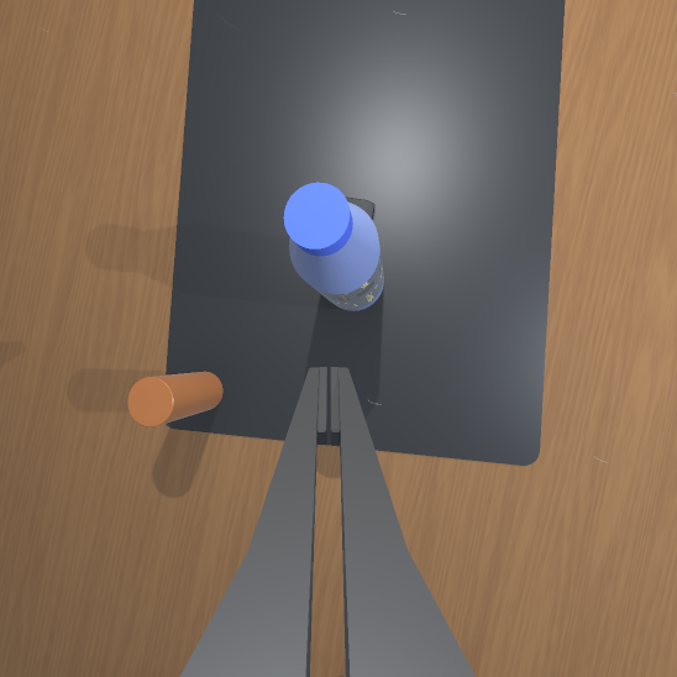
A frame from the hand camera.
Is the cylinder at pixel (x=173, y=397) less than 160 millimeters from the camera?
no
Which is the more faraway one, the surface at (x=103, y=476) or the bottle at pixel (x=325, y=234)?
the surface at (x=103, y=476)
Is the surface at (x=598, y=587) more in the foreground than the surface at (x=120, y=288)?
yes
